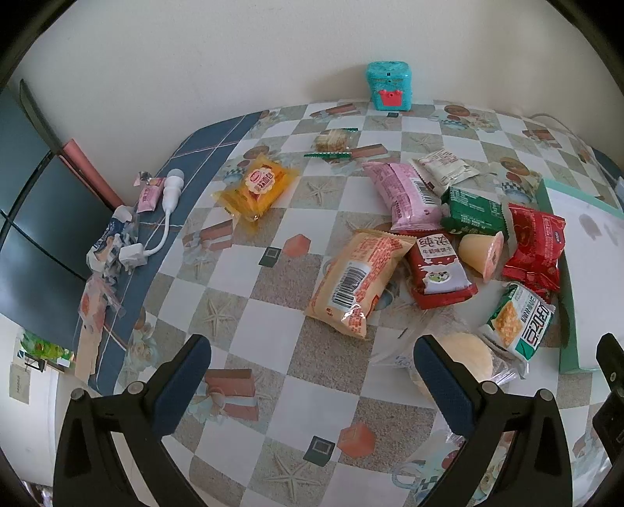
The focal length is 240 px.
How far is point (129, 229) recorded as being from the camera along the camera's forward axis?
13.81 inches

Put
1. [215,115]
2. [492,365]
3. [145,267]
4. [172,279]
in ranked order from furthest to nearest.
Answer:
[215,115], [145,267], [172,279], [492,365]

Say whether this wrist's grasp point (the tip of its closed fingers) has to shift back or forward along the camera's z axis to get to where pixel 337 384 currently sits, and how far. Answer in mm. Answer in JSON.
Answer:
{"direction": "forward", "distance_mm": 49}

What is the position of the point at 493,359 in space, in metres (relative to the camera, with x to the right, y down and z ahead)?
(0.131, 0.065, 0.125)

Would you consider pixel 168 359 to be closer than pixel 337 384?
No

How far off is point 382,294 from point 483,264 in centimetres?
9.5

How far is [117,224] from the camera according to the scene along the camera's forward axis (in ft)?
1.21

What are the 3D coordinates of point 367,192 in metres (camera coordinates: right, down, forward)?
(0.068, -0.091, 0.271)

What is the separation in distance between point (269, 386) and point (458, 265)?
0.19m

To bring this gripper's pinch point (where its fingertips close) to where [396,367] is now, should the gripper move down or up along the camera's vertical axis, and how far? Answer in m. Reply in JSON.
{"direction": "down", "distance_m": 0.046}

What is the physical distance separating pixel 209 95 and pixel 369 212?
569 mm

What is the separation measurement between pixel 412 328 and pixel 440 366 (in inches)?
4.54

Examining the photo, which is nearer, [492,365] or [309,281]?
[492,365]

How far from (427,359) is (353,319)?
85 mm

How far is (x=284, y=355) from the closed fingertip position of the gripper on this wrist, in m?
0.09

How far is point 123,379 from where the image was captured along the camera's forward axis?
23.4cm

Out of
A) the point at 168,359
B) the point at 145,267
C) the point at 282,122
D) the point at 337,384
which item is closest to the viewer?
the point at 337,384

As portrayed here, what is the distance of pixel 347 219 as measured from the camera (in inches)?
10.19

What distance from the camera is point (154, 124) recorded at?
0.58m

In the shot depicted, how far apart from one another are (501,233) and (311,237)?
196 mm

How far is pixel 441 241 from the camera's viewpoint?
18.9 cm

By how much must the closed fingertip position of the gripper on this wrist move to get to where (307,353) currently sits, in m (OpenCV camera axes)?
(-0.003, 0.040, 0.070)

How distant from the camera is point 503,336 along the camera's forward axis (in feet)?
0.44

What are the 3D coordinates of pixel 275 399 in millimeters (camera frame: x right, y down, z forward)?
(-31, 115, 186)

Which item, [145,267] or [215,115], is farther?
[215,115]

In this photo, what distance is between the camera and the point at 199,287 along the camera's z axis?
270 mm

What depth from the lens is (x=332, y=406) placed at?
17.2cm
